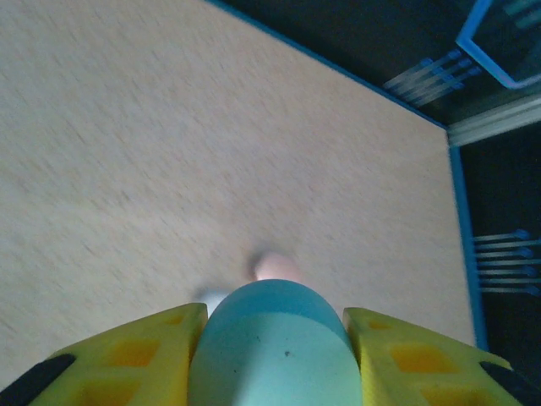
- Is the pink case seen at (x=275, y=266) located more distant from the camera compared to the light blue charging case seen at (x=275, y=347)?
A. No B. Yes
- B
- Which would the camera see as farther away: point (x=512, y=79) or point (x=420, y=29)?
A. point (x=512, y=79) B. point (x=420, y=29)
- A
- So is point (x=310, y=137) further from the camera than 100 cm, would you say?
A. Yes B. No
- B
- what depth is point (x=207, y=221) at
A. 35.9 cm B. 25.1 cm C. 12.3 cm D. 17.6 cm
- A
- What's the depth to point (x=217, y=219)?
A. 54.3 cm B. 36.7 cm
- B
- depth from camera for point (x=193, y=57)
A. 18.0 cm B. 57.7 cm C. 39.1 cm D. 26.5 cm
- C
